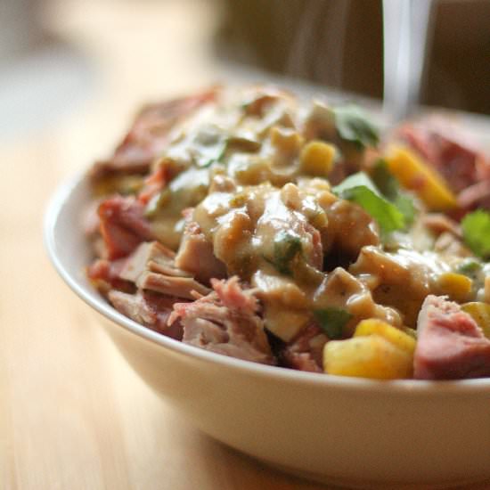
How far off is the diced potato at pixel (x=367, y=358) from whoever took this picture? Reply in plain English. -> Looks like 34.4 centimetres.
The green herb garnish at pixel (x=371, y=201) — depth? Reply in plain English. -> 40.3 centimetres.
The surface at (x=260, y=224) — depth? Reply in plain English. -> Close to 38.4 centimetres.
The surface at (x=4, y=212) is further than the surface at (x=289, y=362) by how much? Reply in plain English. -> 22.3 centimetres, approximately.
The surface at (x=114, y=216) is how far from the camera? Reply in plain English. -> Roughly 43.0 centimetres from the viewpoint.
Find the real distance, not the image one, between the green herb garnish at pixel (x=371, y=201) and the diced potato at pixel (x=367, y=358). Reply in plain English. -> 7.7 centimetres
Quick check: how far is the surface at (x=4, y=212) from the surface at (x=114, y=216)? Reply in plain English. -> About 17.3 centimetres, straight-line.
